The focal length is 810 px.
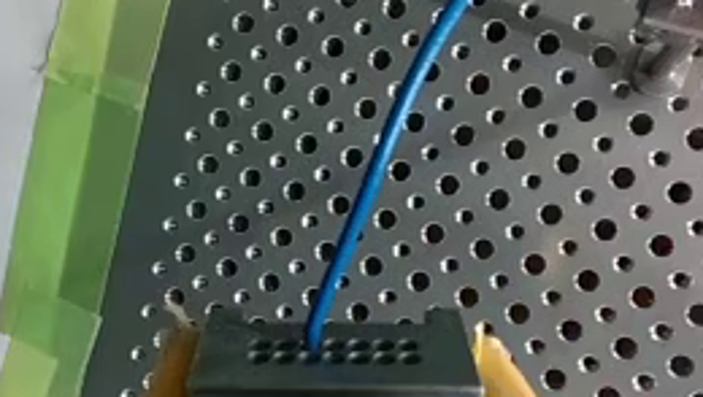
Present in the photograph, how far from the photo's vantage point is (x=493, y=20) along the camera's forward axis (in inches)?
12.39

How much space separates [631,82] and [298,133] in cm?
12.8

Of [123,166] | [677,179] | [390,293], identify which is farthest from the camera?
[123,166]

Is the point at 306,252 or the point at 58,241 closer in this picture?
the point at 306,252

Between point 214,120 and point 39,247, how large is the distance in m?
0.103

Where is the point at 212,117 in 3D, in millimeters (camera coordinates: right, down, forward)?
(-59, -34, 345)

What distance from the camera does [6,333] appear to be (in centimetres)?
37.3

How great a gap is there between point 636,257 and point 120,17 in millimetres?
233

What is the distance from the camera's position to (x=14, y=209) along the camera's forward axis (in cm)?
36.9

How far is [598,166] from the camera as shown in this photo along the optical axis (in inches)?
12.08

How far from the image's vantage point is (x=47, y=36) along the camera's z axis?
36.2 centimetres

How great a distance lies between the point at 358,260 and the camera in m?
0.330

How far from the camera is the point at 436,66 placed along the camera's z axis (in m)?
0.323

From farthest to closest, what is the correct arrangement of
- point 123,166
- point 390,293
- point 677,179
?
point 123,166 → point 390,293 → point 677,179

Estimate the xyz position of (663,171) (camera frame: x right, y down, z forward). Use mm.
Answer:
(113, -10, 302)

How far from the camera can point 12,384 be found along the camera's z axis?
14.66 inches

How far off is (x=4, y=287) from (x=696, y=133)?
30.2 cm

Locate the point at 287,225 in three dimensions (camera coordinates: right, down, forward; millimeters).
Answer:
(-26, 11, 337)

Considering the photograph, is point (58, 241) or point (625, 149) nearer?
point (625, 149)

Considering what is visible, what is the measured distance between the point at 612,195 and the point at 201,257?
0.168 metres

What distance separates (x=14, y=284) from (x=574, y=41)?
0.264m

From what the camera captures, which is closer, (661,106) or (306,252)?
(661,106)

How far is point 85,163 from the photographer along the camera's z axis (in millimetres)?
359
